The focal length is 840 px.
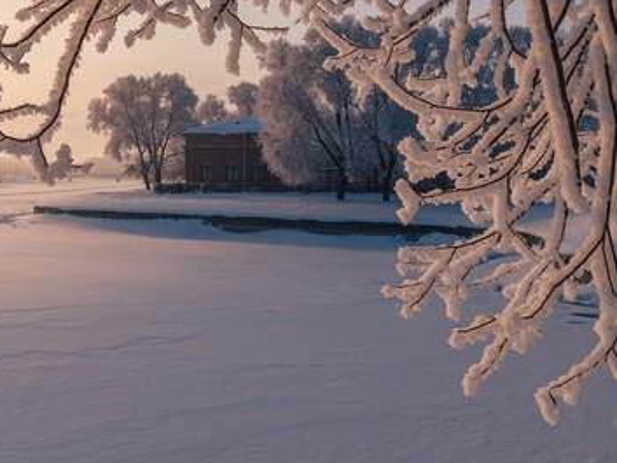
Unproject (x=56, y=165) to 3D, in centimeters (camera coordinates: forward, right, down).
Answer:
(227, -71, -19)

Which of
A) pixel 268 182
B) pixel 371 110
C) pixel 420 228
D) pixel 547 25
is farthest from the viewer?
pixel 268 182

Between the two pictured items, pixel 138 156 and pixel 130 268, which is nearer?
pixel 130 268

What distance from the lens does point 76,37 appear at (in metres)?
2.14

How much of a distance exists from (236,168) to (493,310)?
134ft

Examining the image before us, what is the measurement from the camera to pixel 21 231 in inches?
1071

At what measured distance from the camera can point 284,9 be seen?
14.0 ft

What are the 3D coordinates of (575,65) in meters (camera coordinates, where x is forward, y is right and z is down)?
(2.46, 0.74, -0.47)

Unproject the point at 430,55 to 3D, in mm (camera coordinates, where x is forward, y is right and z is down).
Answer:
(45077, 6298, -9366)

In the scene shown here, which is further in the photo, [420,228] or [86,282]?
[420,228]

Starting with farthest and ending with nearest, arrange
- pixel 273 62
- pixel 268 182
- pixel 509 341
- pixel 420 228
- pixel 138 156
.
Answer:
pixel 138 156 → pixel 268 182 → pixel 420 228 → pixel 273 62 → pixel 509 341

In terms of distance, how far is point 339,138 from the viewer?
144ft

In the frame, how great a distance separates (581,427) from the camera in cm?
755

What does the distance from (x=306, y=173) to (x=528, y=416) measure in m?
37.3

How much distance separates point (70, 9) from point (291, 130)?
41.4 metres

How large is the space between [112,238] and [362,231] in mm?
8055

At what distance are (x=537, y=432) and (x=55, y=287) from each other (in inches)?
373

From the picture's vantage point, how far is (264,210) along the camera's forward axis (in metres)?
32.7

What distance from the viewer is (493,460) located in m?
6.55

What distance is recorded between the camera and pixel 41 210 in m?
34.3

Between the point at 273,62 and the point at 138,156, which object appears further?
the point at 138,156

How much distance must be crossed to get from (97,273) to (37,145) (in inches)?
590

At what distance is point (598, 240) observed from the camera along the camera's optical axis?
81.1 inches
